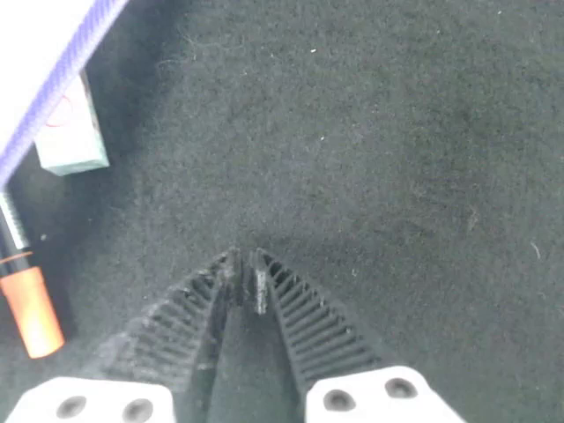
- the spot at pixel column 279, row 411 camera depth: 14.5 centimeters.
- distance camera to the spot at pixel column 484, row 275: 15.7 centimeters.
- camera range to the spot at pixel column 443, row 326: 15.5 centimeters.
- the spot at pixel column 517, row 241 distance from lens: 16.0 centimeters.
